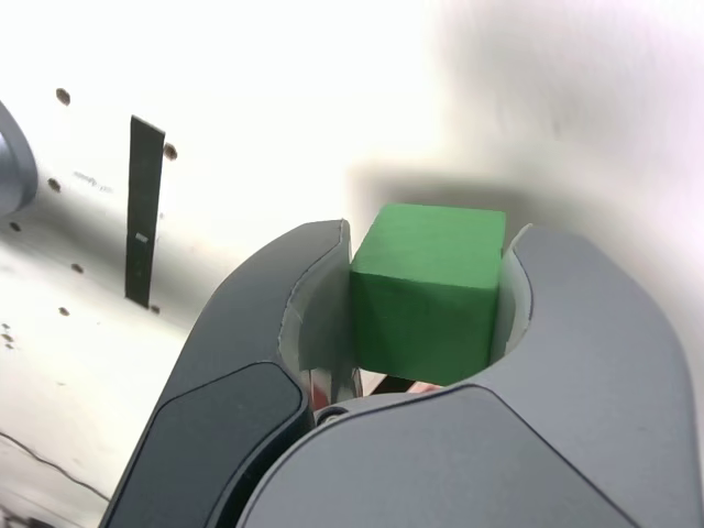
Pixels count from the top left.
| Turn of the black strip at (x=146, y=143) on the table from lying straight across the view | 68° |
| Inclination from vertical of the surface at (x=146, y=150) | 90° |
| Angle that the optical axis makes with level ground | 50° |
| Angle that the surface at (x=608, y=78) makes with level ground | 0° |
